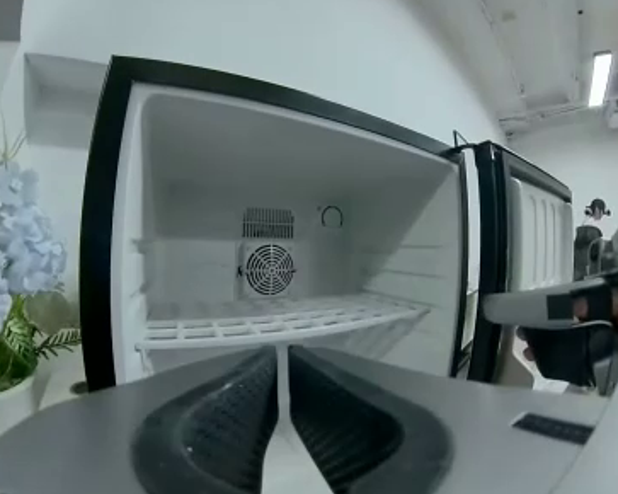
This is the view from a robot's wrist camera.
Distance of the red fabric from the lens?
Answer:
not in this picture
What's the camera's distance to the round fan grille?
Answer:
approx. 38.1 centimetres
